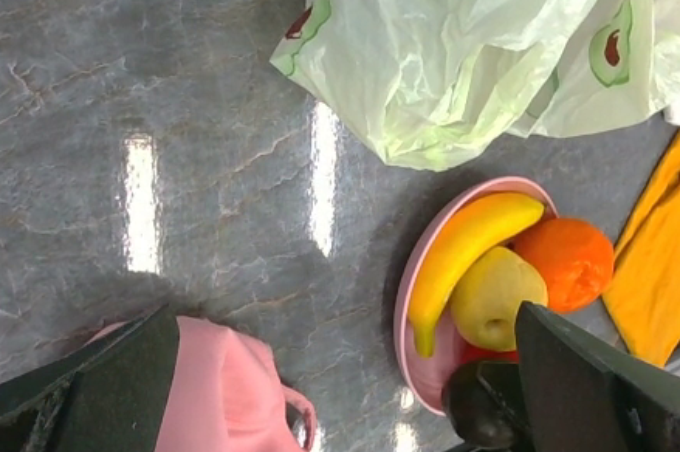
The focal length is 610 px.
If the next step is grabbing the yellow fruit seen at (499, 282), which way, left or right in the camera image, should the gripper head?
Answer:
right
After spinning the image half a turn, is the yellow fruit seen at (499, 282) on the right-hand side?
Answer:
no
For someone facing the lens head-on, which arm, right or left, would have to reach across their body to touch the orange seen at (567, 251)?
Answer:
right
